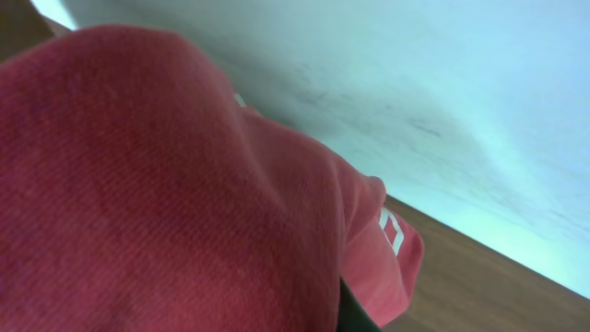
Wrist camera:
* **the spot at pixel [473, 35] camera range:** 8.1 inches
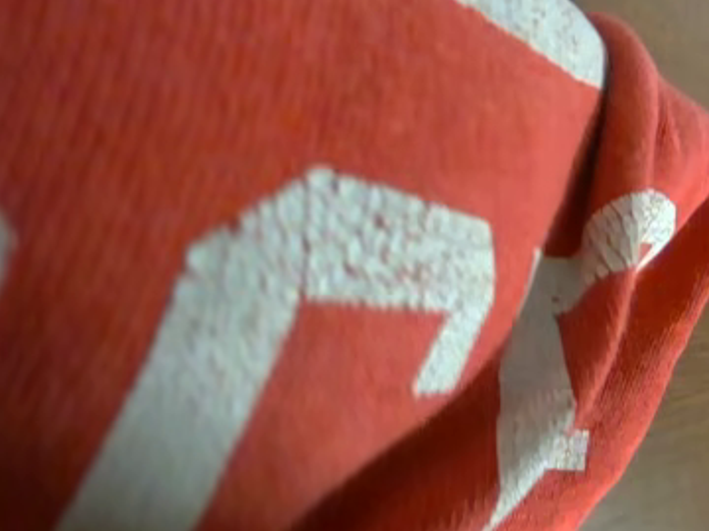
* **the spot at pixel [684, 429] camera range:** 11.8 inches
